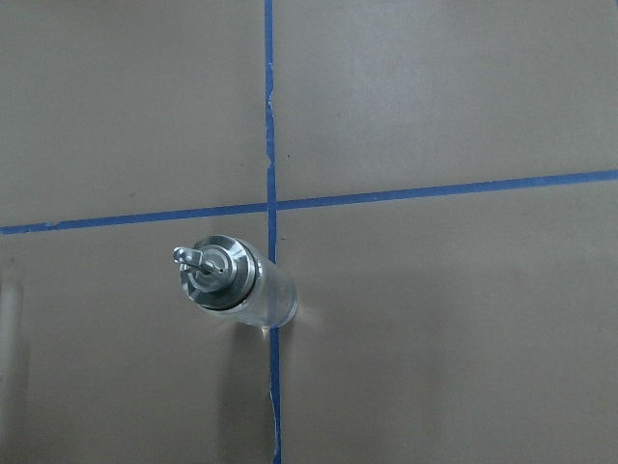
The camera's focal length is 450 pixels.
pixel x=49, y=283-pixel x=568, y=381 closer to camera ... Pixel x=568, y=381
pixel x=386, y=24 to pixel x=370, y=83 straight line ... 3.1in
pixel x=152, y=162 camera range ... 20.8in
pixel x=417, y=111 observed depth ... 19.6in
depth of pixel x=370, y=83 ... 20.2in
pixel x=386, y=24 depth from viewpoint ... 20.8in
sensor-to-pixel x=517, y=182 distance ... 18.2in
